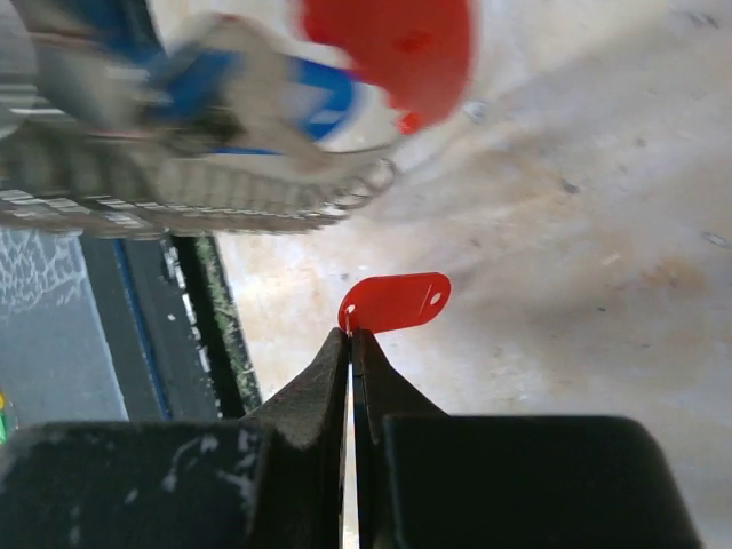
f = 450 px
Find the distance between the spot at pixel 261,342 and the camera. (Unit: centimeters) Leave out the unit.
25.0
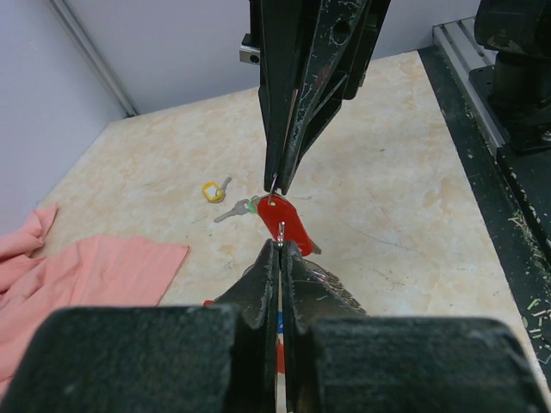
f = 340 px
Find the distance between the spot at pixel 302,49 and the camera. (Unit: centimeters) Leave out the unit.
15.4
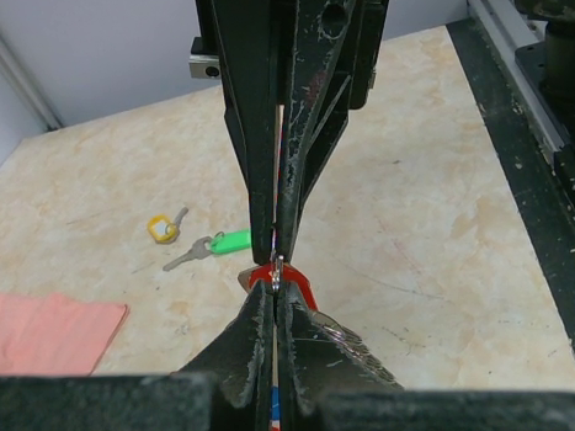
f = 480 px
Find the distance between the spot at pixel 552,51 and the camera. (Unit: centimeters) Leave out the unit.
41.9
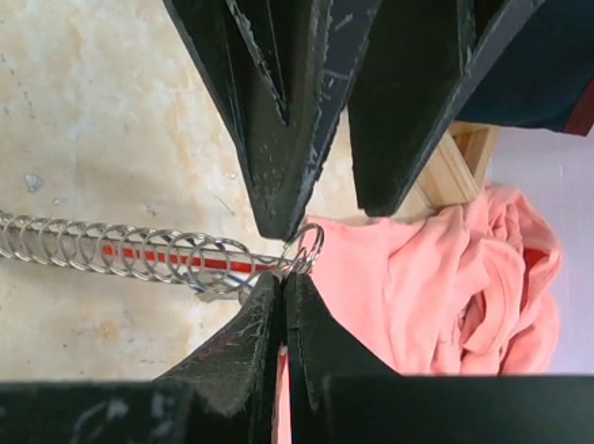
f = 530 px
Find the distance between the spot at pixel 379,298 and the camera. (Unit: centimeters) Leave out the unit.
42.9
